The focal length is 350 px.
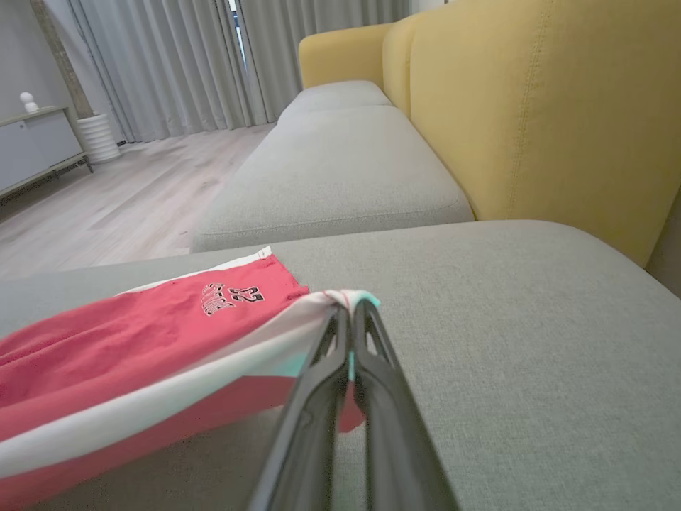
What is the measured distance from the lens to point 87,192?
7.744ft

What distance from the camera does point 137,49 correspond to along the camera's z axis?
3372 millimetres

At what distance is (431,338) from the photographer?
0.296 m

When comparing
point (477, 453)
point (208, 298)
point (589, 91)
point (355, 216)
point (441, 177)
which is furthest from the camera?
point (441, 177)

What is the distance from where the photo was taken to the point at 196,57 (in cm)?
338.2

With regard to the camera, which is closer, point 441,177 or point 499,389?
point 499,389

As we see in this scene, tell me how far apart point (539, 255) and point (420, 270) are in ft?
0.467

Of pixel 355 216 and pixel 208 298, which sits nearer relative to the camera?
pixel 208 298

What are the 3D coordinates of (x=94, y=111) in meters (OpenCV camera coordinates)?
(-2.302, -1.344, 3.366)

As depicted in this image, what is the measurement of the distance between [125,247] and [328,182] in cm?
119.5

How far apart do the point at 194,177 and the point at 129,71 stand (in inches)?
79.92

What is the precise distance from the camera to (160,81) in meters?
3.497

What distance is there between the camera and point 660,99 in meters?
0.488

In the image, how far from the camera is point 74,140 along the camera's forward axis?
2.682 m

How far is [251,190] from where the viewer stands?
763 millimetres

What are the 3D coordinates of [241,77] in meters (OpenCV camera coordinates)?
(-0.944, -1.692, 3.477)

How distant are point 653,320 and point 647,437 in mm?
135

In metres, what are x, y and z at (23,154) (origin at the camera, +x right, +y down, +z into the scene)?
(-2.004, -0.641, 2.233)

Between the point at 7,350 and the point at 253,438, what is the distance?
9.37 inches

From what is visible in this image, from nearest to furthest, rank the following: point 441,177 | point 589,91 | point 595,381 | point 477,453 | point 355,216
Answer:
point 477,453, point 595,381, point 589,91, point 355,216, point 441,177

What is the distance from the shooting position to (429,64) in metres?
1.095

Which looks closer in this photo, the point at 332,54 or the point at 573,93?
the point at 573,93

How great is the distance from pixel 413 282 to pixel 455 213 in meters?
0.336
